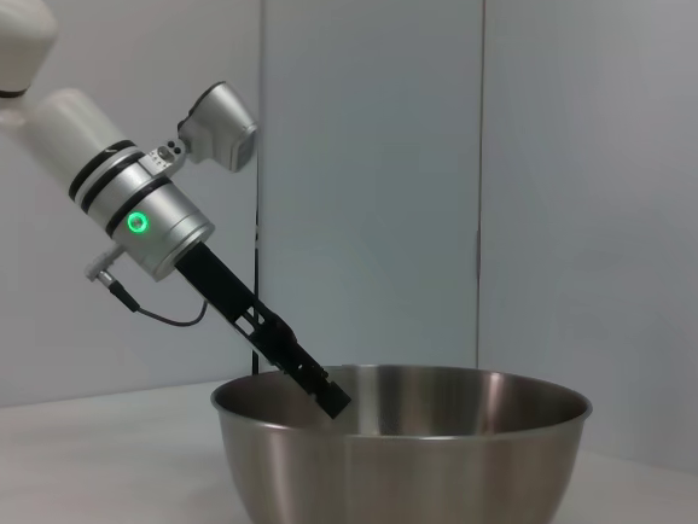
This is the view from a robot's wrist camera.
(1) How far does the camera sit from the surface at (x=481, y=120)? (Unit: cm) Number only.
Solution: 75.9
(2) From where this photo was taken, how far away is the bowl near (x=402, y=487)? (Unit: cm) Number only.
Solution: 32.9
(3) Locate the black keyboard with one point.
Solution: Not in view
